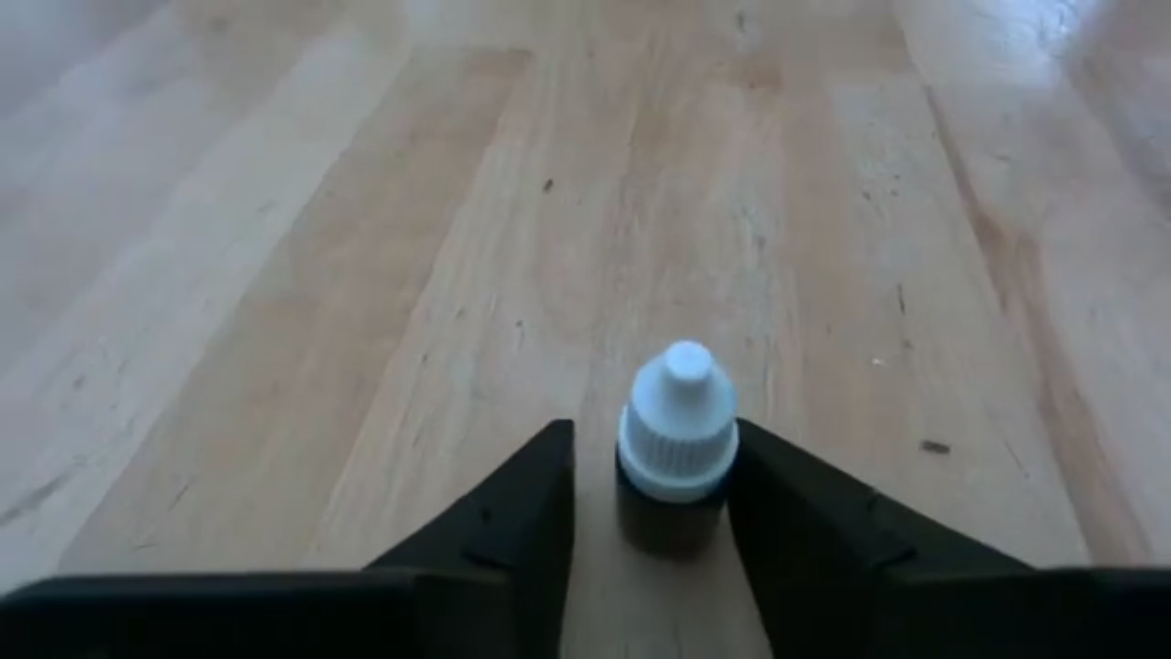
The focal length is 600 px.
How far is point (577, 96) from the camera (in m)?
0.209
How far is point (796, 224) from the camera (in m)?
0.162
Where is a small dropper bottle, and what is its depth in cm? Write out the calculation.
Position in the image: (679, 440)
Endpoints: (619, 435), (732, 461)
Size in the image = √((732 - 619)² + (461 - 435)²) = 116 px
True size ≈ 1.7 cm
Depth = focal length × true size / size in the image = 600 × 1.7 / 116 = 8.8 cm
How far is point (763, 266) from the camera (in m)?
0.153
